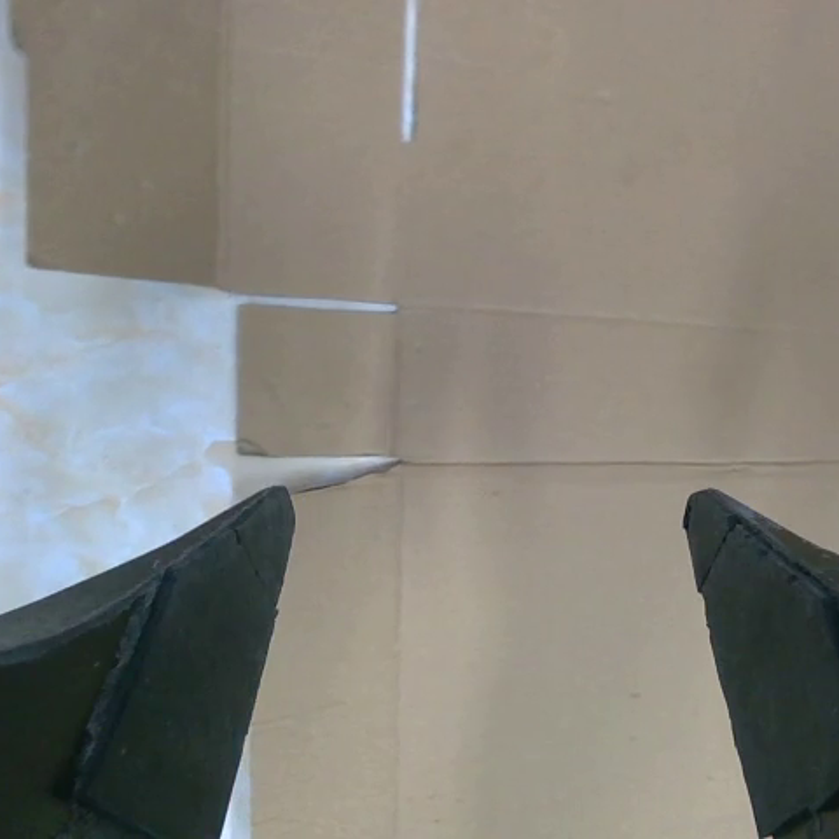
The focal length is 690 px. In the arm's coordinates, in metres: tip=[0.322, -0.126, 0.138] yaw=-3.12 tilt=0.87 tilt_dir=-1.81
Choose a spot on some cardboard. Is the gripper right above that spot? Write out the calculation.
Cardboard: pixel (677, 240)
Where the gripper would land: (410, 456)
Offset right in the picture ≈ 0.115 m
Offset up in the picture ≈ 0.090 m
Picture right, in the arm's axes = (cos(yaw), sin(yaw)) = (cos(-3.12), sin(-3.12)) = (-1.000, -0.022)
Picture up, in the arm's axes = (-sin(yaw), cos(yaw)) = (0.022, -1.000)
Move = offset right · picture right + offset up · picture up = 0.115 · (-1.000, -0.022) + 0.090 · (0.022, -1.000) = (-0.113, -0.093) m
New position = tip + move = (0.322, -0.126) + (-0.113, -0.093) = (0.209, -0.219) m
Length of the move = √((-0.113)² + (-0.093)²) = 0.146 m
Lined up (within 0.02 m)? 0.146 ≥ 0.02, so no
